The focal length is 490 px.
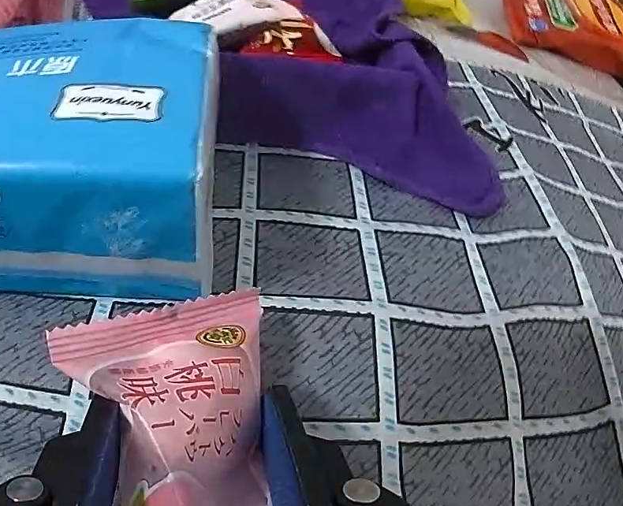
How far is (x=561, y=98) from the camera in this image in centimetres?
28.1

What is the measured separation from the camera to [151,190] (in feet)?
0.333

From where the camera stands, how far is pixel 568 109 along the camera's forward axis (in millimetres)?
276

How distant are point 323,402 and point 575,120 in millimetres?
253

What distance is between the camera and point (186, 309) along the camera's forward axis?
0.111 meters

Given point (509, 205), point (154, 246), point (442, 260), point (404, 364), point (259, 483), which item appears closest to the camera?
point (259, 483)

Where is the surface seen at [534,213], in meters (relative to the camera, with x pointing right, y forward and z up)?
(0.098, 0.196, 0.017)

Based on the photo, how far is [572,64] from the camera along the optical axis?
0.386 meters

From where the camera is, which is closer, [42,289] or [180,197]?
[180,197]

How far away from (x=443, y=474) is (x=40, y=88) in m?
0.150

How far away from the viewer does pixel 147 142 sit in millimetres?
103

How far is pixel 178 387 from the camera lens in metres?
0.097

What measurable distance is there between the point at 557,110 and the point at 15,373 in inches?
12.30

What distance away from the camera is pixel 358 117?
187 millimetres

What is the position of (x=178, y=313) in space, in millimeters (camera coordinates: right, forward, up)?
(-31, 110, -14)

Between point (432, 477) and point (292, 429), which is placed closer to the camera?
point (292, 429)

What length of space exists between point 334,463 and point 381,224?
0.344 feet

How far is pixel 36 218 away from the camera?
0.105m

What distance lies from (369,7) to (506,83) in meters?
0.096

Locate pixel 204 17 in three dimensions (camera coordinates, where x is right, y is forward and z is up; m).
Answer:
(-0.048, 0.220, 0.119)

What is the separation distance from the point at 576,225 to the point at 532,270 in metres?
0.048

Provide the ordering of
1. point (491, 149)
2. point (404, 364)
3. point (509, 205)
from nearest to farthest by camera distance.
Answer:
point (404, 364)
point (509, 205)
point (491, 149)
